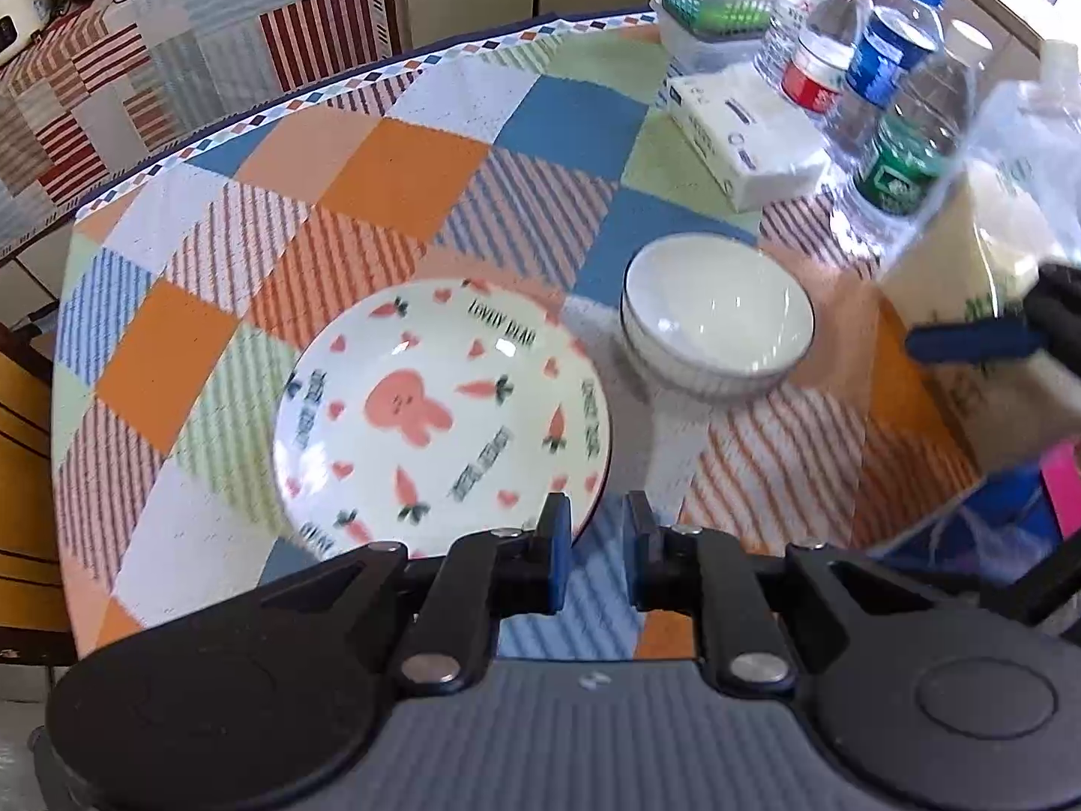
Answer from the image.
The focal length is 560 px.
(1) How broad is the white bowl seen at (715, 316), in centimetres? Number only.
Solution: 11.4
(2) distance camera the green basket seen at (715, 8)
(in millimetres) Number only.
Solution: 453
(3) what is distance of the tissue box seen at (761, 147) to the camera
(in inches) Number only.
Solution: 16.7
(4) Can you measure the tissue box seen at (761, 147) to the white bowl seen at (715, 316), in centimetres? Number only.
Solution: 18.9
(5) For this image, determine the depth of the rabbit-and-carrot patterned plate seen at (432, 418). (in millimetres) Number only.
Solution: 334
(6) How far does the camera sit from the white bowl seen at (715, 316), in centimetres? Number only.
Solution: 33.4
